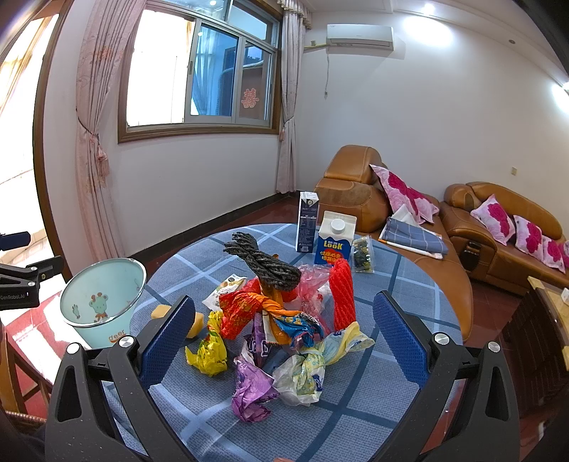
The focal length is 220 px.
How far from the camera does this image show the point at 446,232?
1407 millimetres

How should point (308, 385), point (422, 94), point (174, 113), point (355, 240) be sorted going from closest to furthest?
point (308, 385)
point (355, 240)
point (174, 113)
point (422, 94)

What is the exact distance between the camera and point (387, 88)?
189.6 cm

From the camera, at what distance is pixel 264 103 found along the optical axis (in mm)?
2162

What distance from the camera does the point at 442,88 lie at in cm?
154.9

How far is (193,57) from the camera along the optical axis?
1176 mm

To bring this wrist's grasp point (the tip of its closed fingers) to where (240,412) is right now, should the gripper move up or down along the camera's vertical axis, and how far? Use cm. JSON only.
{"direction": "down", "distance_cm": 13.4}

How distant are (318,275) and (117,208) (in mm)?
1344

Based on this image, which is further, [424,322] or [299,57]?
[299,57]

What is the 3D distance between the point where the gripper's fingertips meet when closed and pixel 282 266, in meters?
0.15

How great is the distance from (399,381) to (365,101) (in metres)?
2.69

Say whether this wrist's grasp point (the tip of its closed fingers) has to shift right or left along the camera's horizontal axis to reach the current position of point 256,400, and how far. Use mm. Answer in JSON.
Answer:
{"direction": "left", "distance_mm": 25}

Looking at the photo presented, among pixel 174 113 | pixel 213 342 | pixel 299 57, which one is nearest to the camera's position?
pixel 213 342

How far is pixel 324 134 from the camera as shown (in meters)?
2.45

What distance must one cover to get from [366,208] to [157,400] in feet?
4.02

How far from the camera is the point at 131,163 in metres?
1.08

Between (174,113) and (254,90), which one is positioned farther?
(254,90)

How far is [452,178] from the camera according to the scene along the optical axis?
1874 mm

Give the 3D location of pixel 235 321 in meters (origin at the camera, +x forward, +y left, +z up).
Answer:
(0.249, 0.056, -0.107)

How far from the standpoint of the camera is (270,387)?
172mm

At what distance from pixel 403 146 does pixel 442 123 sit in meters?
0.59

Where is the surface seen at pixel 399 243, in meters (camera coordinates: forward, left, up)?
(1.026, -0.616, -0.052)

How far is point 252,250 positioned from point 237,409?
0.682ft

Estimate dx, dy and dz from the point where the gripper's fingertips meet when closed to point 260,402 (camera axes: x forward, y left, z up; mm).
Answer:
(35, 22, -126)

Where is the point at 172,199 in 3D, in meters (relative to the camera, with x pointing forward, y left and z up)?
(1.461, 0.798, 0.245)

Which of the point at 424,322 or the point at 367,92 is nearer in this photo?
the point at 424,322

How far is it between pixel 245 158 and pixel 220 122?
18.28 inches
